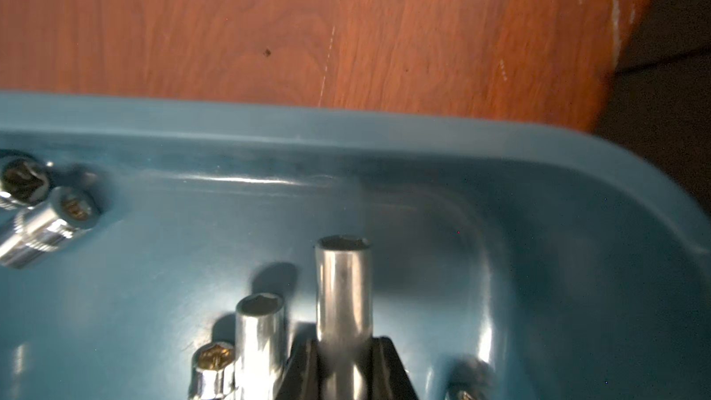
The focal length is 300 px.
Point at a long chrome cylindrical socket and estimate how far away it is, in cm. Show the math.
Location: (344, 269)
Edges: (316, 329), (372, 329)
Span in pixels = 372 - 316 = 56 px
True span ≈ 1.6 cm
Depth = focal length × true span / span in pixels = 300 × 1.6 / 56 = 8.6 cm
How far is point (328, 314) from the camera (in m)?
0.082
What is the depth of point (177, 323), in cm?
11.5
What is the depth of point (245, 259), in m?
0.113
